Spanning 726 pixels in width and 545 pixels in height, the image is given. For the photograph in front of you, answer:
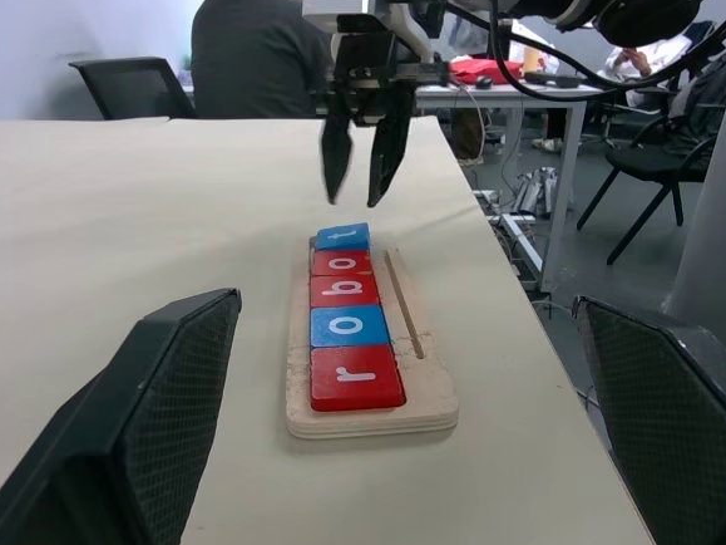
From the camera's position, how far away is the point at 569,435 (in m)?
0.177

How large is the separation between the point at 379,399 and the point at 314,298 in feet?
0.264

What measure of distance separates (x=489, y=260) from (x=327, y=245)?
10.3 cm

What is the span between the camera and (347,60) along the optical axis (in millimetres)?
290

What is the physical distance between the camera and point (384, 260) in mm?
301

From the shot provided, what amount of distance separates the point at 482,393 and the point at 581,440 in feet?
0.133

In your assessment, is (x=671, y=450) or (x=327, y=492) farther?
(x=327, y=492)

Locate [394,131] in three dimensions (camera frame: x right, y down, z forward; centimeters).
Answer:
(1.9, -8.7, 30.3)

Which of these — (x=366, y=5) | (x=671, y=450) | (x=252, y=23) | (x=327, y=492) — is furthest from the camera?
(x=252, y=23)

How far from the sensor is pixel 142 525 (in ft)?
0.205

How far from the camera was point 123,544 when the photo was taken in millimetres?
61

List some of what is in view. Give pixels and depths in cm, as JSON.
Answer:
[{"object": "seated person", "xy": [257, 43], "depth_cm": 97.3}]

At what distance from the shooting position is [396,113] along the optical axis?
30.4cm

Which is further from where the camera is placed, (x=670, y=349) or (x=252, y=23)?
(x=252, y=23)

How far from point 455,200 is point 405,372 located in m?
0.252

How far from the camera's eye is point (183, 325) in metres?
0.077

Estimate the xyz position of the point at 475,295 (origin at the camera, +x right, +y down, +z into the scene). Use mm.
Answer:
(63, 13, 272)

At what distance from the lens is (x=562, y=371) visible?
0.212 meters
